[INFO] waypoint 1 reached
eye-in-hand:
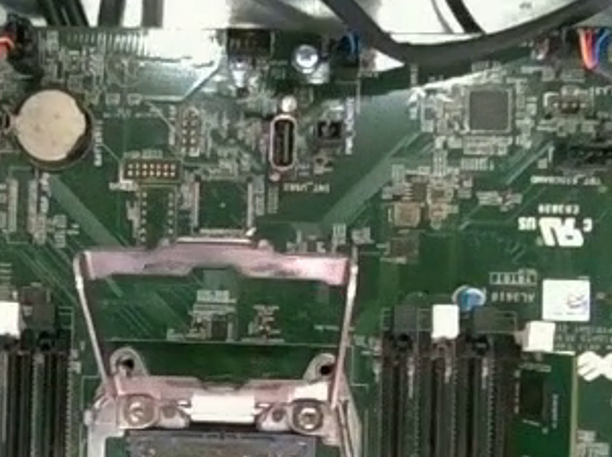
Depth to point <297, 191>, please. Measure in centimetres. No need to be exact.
Approx. 23 cm.

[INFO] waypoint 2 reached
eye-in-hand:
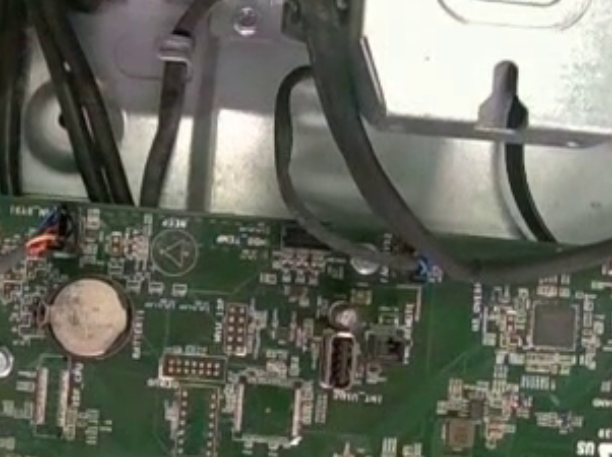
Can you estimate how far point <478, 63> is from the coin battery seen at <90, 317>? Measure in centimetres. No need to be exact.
Approx. 12 cm.

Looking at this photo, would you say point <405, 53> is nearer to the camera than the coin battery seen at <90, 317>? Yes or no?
Yes.

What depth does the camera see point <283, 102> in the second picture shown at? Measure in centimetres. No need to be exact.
Approx. 21 cm.

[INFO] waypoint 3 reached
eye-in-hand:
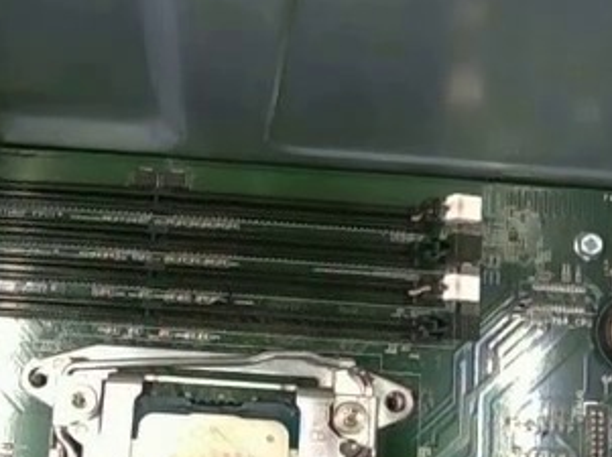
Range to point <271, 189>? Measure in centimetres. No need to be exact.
Approx. 22 cm.

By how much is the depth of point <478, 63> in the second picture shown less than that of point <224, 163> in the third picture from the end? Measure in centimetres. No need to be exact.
9 cm.

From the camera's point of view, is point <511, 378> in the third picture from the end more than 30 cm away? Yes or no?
No.

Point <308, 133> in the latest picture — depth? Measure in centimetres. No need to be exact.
Approx. 21 cm.

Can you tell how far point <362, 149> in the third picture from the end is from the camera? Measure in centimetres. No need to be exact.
Approx. 23 cm.

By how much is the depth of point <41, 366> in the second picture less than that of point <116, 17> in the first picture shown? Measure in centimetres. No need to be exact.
4 cm.

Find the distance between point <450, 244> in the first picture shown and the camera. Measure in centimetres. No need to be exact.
Approx. 23 cm.

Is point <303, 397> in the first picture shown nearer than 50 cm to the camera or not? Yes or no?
Yes.

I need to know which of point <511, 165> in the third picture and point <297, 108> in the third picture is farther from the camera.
Point <511, 165> in the third picture.

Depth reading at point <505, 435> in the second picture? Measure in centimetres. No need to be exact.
Approx. 21 cm.

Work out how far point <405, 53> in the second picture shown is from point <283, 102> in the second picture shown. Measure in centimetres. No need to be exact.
Approx. 8 cm.

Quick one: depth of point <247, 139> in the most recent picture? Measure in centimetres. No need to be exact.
Approx. 21 cm.

